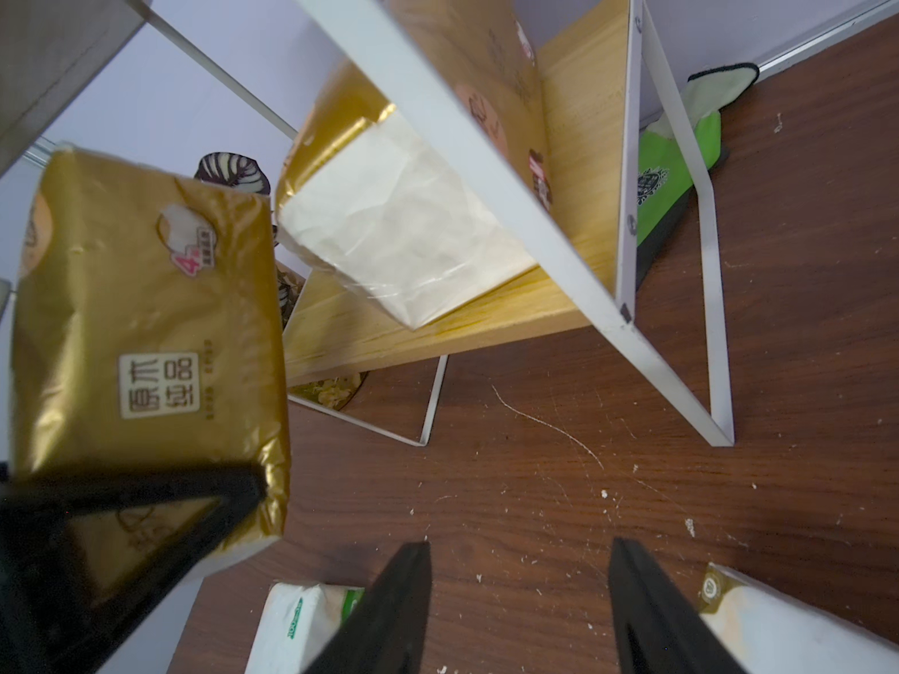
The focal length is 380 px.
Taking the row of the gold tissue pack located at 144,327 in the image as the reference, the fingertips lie below it.
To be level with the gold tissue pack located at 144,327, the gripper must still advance 2.7 in.
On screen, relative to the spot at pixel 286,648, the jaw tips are higher.
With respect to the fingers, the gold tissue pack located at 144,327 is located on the left.
